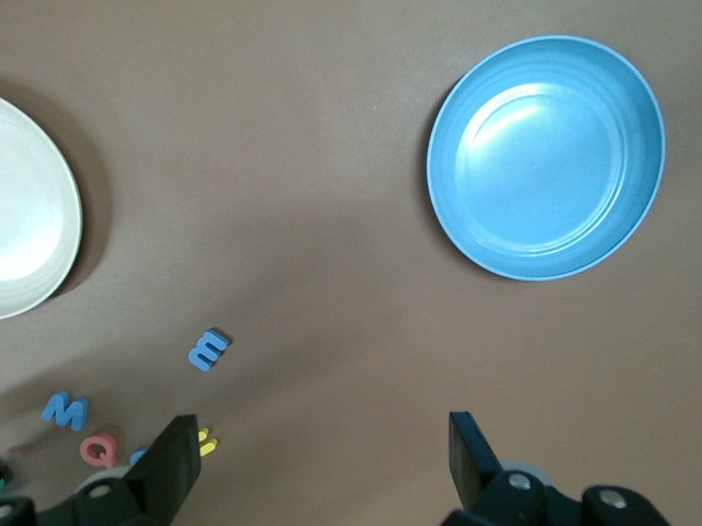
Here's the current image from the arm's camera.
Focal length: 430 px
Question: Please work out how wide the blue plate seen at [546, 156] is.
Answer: 195 mm

